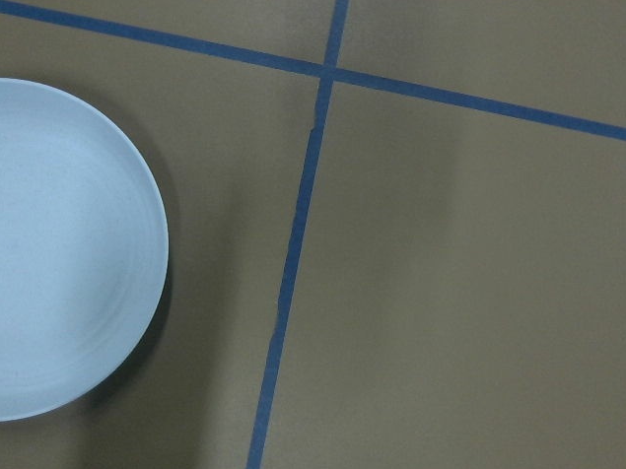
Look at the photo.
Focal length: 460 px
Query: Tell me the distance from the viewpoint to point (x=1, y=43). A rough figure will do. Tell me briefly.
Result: 335 mm from the camera.
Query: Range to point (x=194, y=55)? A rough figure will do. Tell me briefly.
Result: Roughly 342 mm from the viewpoint.
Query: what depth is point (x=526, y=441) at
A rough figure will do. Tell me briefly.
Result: Roughly 349 mm.
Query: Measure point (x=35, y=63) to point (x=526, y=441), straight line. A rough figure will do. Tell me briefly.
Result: approx 467 mm
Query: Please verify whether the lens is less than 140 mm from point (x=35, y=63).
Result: no
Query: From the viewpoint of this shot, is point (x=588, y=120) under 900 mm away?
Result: yes
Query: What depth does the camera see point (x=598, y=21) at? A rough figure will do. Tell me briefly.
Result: Close to 363 mm.
